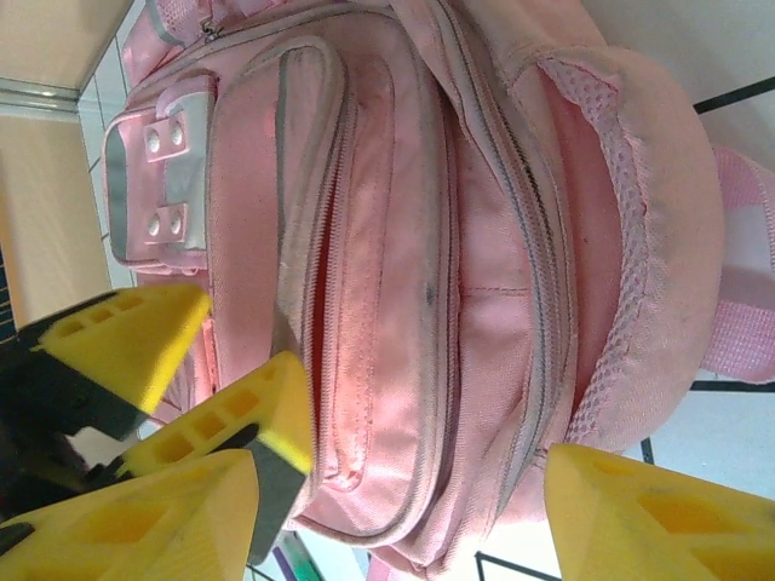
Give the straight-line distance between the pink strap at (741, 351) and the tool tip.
Distance from the claw tips to the pink strap at (741, 351) is estimated at 14.5 cm.
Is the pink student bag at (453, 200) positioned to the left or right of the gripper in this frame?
Relative to the end effector, the pink student bag falls on the right.
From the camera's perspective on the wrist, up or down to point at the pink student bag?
In the gripper's camera frame, the direction toward the pink student bag is up.
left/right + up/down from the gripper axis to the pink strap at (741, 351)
Aligning the claw with the pink strap at (741, 351) in the gripper's own frame takes 12.3 cm to the right and 2.0 cm down.
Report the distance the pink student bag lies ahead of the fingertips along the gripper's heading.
Along where the gripper points, the separation between its tips and the pink student bag is 9.9 cm.
